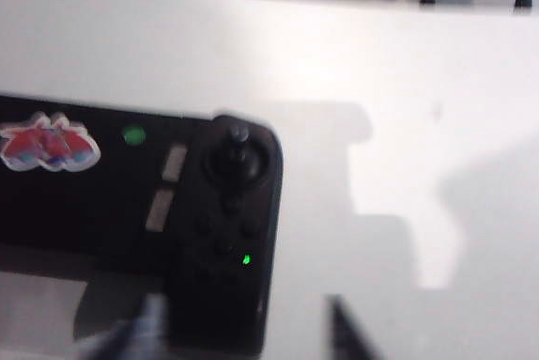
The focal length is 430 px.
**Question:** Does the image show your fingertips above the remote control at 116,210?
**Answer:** no

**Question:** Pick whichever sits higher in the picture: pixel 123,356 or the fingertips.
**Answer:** the fingertips

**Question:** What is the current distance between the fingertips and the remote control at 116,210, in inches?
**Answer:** 4.2

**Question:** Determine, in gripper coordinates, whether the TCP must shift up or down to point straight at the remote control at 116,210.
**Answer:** down

